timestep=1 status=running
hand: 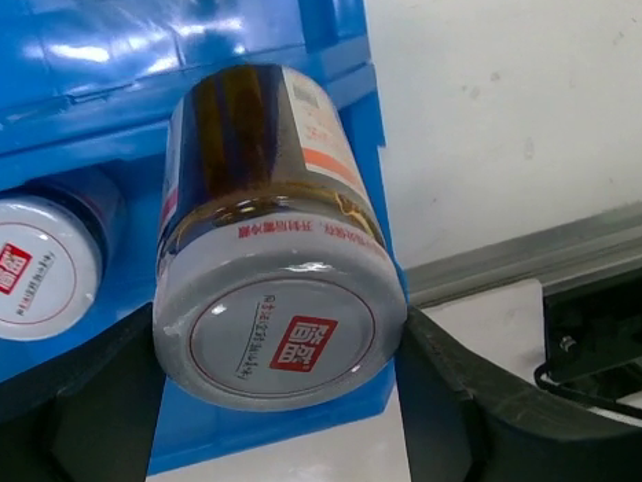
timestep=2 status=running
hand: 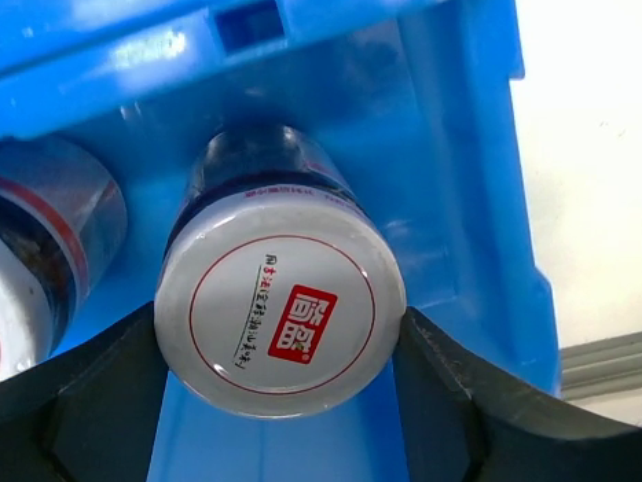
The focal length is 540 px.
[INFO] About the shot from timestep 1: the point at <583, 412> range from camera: 77 mm.
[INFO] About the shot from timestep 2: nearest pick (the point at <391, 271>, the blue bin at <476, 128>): The point at <391, 271>.
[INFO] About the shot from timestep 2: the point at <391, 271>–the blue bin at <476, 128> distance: 63 mm.
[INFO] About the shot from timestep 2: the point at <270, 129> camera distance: 188 mm.
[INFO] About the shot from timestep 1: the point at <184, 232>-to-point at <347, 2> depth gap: 119 mm.
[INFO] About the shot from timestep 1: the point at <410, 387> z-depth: 125 mm.
